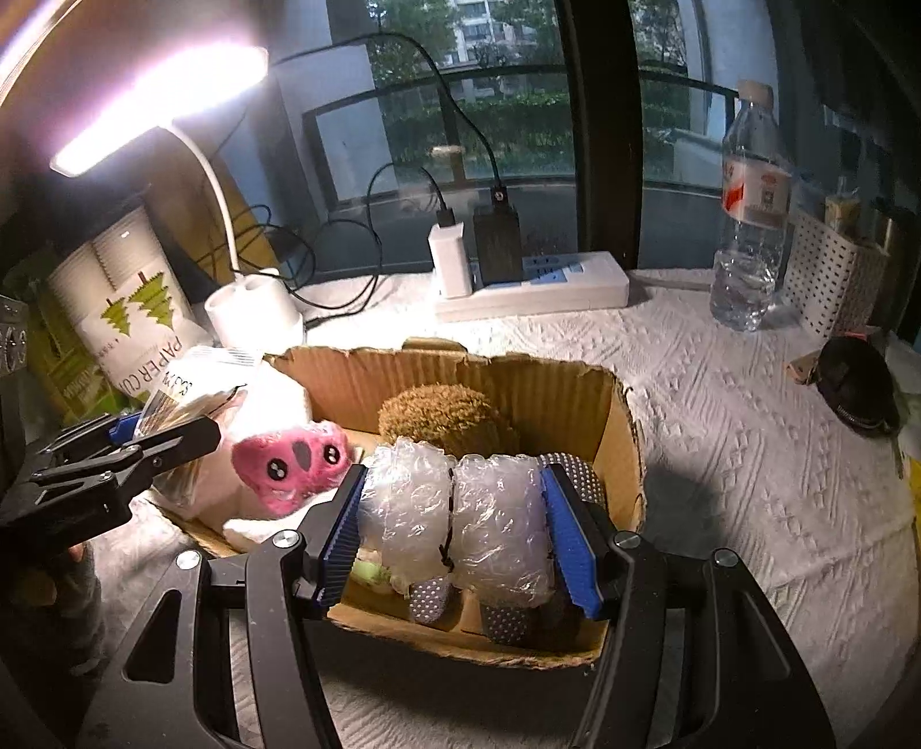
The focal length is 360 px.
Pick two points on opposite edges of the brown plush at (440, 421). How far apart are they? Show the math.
True span ≈ 6.5 cm
Edge pixels: (378, 423), (505, 420)
Apparent span = √((505 - 378)² + (423 - 420)²) = 127 px
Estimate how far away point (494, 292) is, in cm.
30.3
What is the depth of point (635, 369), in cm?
24.0
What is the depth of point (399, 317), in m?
0.34
